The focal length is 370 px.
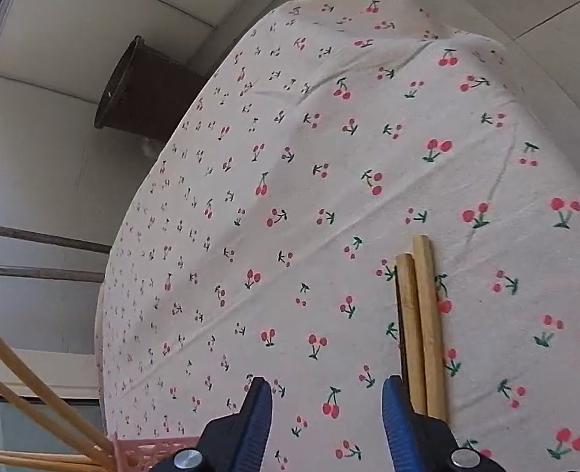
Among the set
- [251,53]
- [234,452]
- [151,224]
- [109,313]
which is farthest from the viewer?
[109,313]

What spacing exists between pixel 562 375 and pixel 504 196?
0.274 ft

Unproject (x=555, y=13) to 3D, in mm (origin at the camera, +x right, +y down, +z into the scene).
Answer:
(366, -352, 371)

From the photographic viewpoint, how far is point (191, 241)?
0.335 m

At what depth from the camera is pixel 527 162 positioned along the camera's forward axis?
145mm

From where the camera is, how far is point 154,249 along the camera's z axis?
39.7 cm

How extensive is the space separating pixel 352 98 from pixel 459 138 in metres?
0.087

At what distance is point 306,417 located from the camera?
0.202 metres

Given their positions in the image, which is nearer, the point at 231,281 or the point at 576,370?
the point at 576,370

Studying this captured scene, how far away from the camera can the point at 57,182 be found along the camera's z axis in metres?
0.827

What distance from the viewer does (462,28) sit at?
488 mm

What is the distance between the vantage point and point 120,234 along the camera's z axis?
0.543m

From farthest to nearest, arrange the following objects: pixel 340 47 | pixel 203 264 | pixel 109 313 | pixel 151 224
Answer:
pixel 109 313 → pixel 151 224 → pixel 203 264 → pixel 340 47

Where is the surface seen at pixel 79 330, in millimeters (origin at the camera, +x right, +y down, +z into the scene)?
(-444, 177, 673)

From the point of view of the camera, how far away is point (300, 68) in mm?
278

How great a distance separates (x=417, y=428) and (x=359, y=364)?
106mm

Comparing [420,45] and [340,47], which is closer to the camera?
[420,45]

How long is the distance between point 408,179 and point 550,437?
0.474ft

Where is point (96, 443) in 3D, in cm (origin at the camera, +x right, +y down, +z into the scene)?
(-11.2, 10.9, 16.5)

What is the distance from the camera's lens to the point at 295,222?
0.798 ft

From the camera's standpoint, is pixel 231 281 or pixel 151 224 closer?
pixel 231 281

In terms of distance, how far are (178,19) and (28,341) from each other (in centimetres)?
89.9

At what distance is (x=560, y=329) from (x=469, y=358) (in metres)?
0.044
